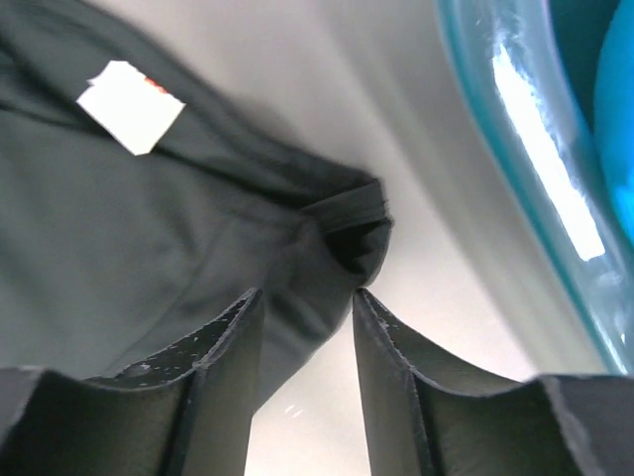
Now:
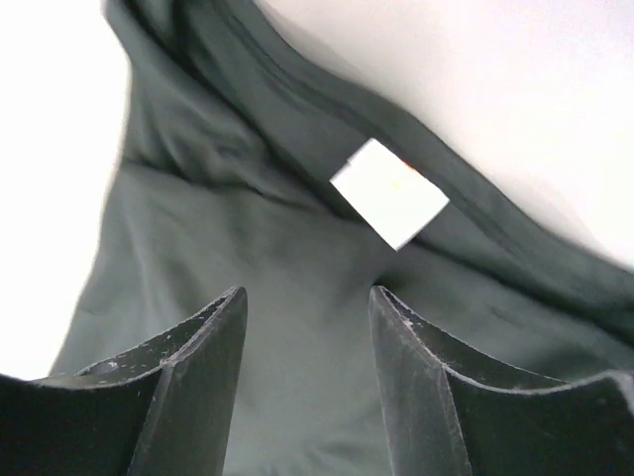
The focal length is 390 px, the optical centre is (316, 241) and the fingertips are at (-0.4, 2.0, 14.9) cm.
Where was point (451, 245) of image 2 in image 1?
[187, 151]
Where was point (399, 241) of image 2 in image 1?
[143, 150]
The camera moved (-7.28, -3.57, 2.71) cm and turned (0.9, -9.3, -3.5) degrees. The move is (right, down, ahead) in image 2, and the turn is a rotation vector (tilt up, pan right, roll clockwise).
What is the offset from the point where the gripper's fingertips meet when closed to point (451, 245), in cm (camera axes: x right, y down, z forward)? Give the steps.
Same point in image 1: (187, 151)
Lens distortion: small
With the camera's turn undone = (187, 151) rotated by (-0.9, 9.3, 3.5) degrees = (260, 155)
Shift in x = 260 - 451 = -191 px
Pixels from centre = 260 - 316 = -56 px
Depth = (focal length · move right - pixels from centre · move ahead) / shift = (390 · (-7.28) - (-56) · 2.71) / (-191) = (-2839.2 - (-151.76)) / (-191) = -2687.44 / (-191) = 14.1 cm
Right of the camera = (x - centre x) · depth / focal length = (451 - 316) · 14.1 / 390 = 4.9 cm
Down from the camera = (y - centre y) · depth / focal length = (245 - 241) · 14.1 / 390 = 0.1 cm
Offset = (right, down, depth) - fingertips = (4.9, 0.1, 14.1) - (-0.4, 2.0, 14.9) = (5.3, -1.9, -0.8) cm
Between the fingers? no
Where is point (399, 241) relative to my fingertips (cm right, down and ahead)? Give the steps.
Same point in image 1: (143, 150)
Lens distortion: small
With the camera's turn undone = (143, 150) rotated by (-0.9, 9.3, 3.5) degrees = (220, 153)
Shift in x = 220 - 399 = -179 px
Pixels from centre = 220 - 316 = -96 px
Depth = (focal length · move right - pixels from centre · move ahead) / shift = (390 · (-7.28) - (-96) · 2.71) / (-179) = (-2839.2 - (-260.16)) / (-179) = -2579.04 / (-179) = 14.4 cm
Right of the camera = (x - centre x) · depth / focal length = (399 - 316) · 14.4 / 390 = 3.1 cm
Down from the camera = (y - centre y) · depth / focal length = (241 - 241) · 14.4 / 390 = 0.0 cm
Offset = (right, down, depth) - fingertips = (3.1, 0.0, 14.4) - (-0.4, 2.0, 14.9) = (3.5, -2.0, -0.5) cm
Between the fingers? maybe
